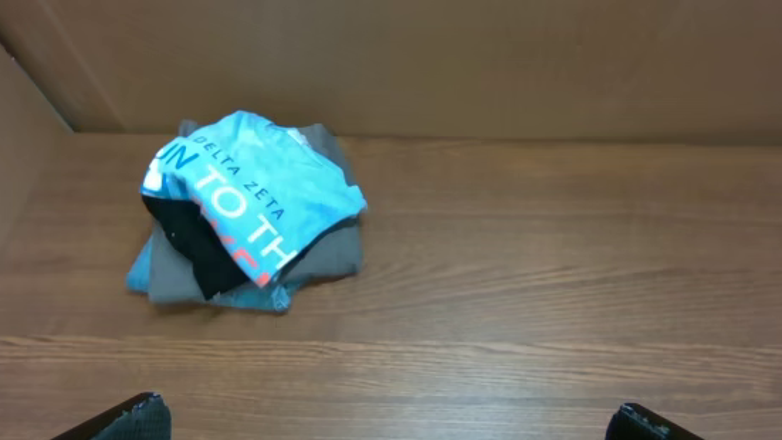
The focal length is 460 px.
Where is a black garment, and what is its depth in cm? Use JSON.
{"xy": [193, 239], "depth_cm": 55.4}
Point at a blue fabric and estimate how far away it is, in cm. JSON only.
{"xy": [268, 298], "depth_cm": 59.7}
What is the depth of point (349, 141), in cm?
79.5
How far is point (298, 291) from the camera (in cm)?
64.2
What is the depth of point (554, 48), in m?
0.633
